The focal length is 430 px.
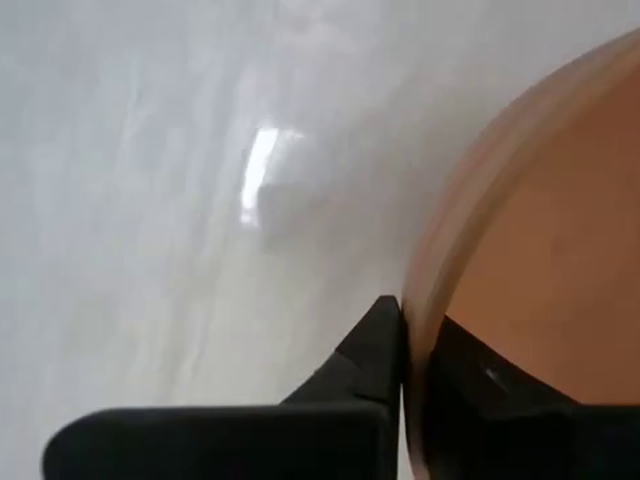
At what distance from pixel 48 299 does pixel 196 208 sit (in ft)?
0.27

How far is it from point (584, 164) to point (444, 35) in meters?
0.10

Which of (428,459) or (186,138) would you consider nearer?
(428,459)

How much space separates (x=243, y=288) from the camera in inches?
7.99

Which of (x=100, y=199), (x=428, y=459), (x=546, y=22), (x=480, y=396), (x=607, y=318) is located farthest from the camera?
(x=100, y=199)

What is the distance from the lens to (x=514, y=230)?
11.3cm

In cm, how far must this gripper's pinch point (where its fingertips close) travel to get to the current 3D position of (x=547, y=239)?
4.7

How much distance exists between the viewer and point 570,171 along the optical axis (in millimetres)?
108

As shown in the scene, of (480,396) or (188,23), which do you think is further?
(188,23)

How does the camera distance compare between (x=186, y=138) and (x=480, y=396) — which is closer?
(x=480, y=396)

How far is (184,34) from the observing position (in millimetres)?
187

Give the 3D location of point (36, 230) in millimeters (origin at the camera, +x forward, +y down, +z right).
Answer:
(205, -4, -126)

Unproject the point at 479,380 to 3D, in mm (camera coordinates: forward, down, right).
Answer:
(62, 21, 24)

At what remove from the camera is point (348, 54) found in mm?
183

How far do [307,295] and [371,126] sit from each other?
3.21 inches

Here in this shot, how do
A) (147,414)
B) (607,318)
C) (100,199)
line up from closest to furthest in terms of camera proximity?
1. (147,414)
2. (607,318)
3. (100,199)

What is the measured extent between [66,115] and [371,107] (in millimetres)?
131

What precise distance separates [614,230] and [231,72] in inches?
6.17

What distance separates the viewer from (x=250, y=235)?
7.82 inches

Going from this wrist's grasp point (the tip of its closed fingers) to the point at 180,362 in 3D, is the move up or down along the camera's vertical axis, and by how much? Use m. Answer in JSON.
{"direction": "down", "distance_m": 0.038}

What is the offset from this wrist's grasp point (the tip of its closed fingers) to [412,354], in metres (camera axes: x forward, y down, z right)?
(-0.022, 0.003, -0.002)

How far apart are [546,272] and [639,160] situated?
0.04 metres

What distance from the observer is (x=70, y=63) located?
0.19m

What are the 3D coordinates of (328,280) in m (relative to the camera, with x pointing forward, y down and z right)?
(0.199, 0.019, 0.005)

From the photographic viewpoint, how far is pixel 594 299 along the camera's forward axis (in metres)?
0.12

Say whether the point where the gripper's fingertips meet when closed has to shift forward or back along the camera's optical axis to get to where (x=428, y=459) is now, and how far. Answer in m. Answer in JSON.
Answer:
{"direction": "back", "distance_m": 0.028}

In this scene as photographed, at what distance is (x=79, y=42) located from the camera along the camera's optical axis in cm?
19.1
